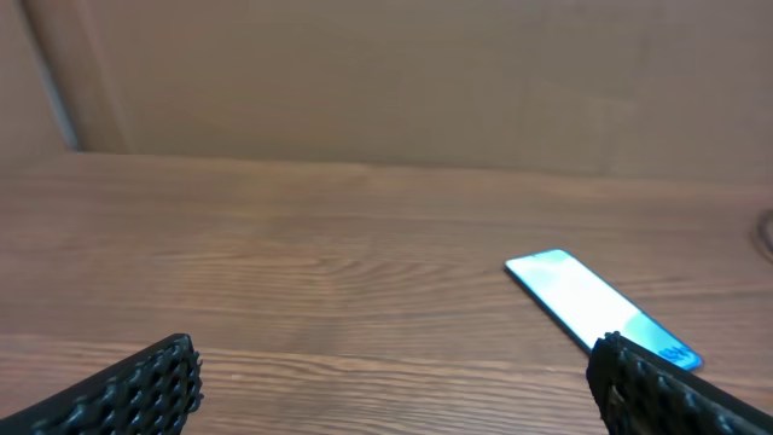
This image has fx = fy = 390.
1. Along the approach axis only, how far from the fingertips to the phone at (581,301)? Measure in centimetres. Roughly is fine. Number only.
21
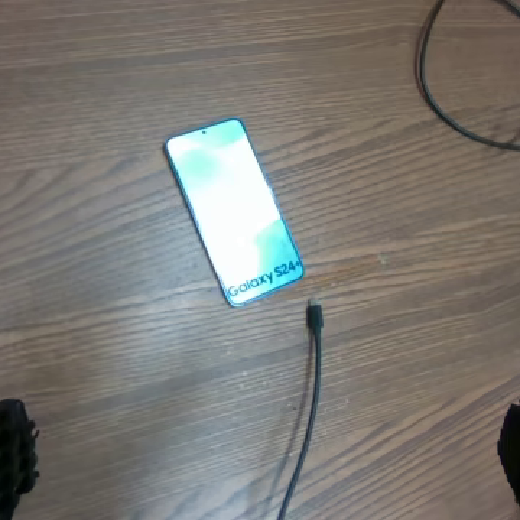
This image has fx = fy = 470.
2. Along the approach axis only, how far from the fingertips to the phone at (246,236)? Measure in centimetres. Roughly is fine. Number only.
31
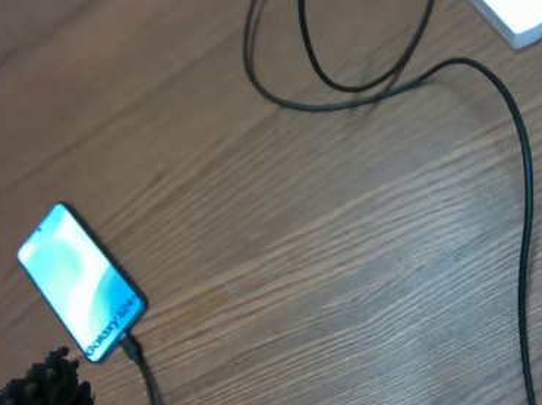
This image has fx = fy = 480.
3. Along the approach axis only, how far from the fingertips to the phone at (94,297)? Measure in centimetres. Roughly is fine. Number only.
29
